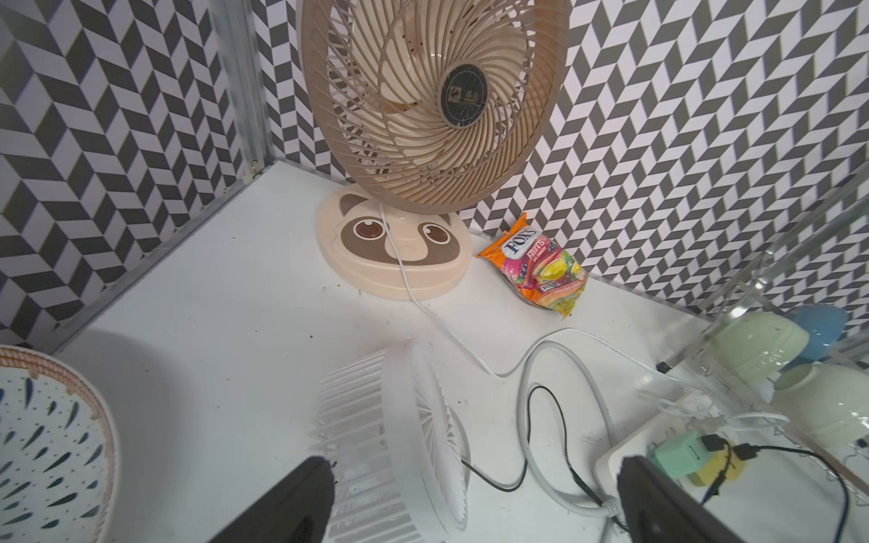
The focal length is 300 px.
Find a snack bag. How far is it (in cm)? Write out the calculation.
Position in the image: (538, 266)
Edges: (502, 236), (575, 302)
Size in the image = √((575 - 502)² + (302 - 236)²) = 98 px
Physical size ≈ 15.3 cm
Depth = focal length × physical size / size in the image = 300 × 15.3 / 98 = 46.8 cm
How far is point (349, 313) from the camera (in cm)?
37.7
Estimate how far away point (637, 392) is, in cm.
43.3
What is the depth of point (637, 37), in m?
0.356
